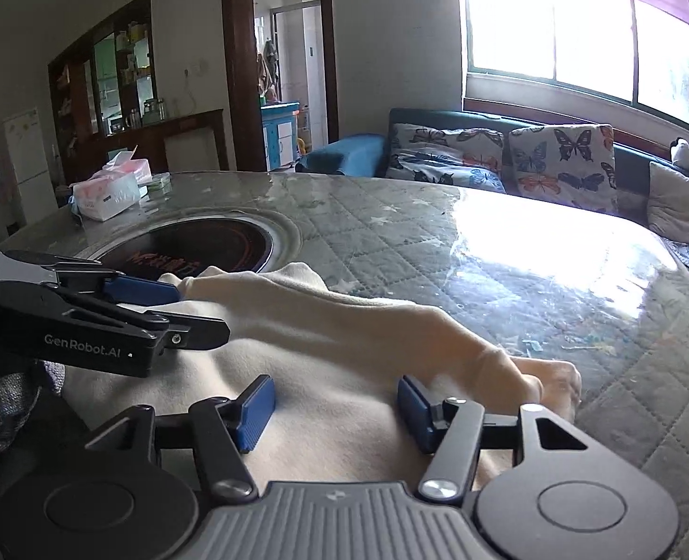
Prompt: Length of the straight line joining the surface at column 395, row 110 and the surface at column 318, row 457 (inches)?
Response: About 80.8 in

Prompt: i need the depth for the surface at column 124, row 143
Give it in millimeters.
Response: About 2116 mm

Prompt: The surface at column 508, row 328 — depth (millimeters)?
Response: About 213 mm

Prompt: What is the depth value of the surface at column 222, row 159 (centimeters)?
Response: About 251.4 cm

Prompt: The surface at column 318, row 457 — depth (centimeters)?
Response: About 11.8 cm

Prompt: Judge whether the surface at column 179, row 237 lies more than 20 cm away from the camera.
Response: Yes

